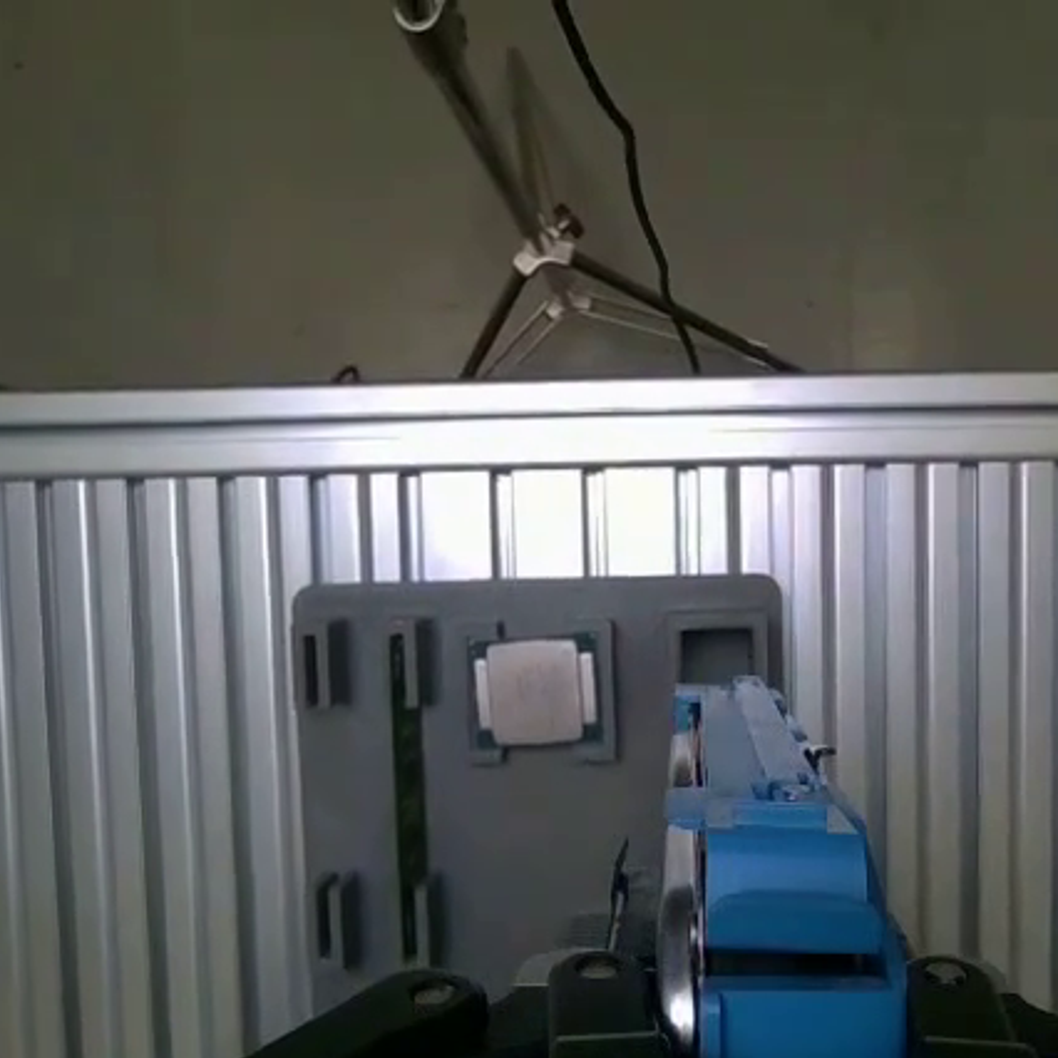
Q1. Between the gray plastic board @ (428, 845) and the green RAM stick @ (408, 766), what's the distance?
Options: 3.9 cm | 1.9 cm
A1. 3.9 cm

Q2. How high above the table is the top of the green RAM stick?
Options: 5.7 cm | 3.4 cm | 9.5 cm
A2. 3.4 cm

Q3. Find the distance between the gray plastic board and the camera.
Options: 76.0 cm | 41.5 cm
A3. 41.5 cm

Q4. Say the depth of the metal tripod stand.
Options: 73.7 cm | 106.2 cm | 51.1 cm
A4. 106.2 cm

